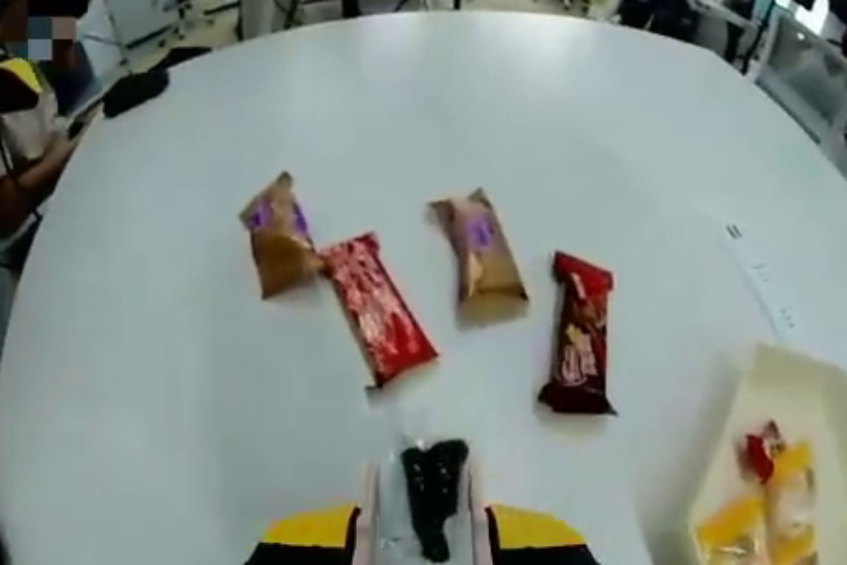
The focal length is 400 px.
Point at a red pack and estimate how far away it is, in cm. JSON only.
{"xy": [392, 340], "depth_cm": 17.7}
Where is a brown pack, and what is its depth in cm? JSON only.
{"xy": [493, 291], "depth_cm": 19.0}
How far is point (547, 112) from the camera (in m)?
0.301
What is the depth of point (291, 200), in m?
0.213
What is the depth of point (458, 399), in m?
0.177
